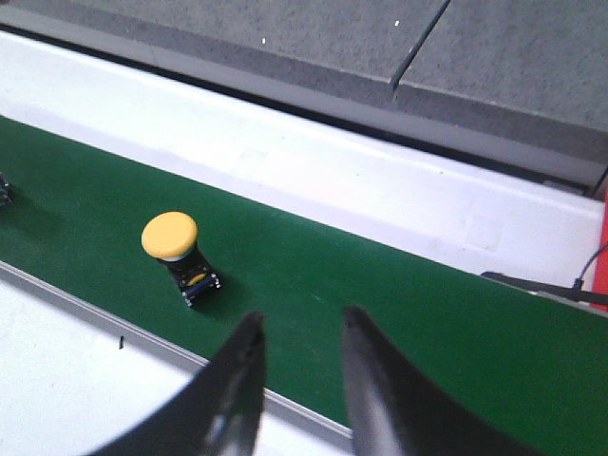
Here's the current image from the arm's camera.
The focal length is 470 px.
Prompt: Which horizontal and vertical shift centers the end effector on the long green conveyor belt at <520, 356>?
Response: 147 mm to the right, 135 mm down.

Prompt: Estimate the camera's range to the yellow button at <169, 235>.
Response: Roughly 325 mm.

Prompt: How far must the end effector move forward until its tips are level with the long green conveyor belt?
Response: Roughly 176 mm.

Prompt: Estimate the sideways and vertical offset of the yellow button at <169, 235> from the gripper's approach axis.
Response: 96 mm to the left, 55 mm down.

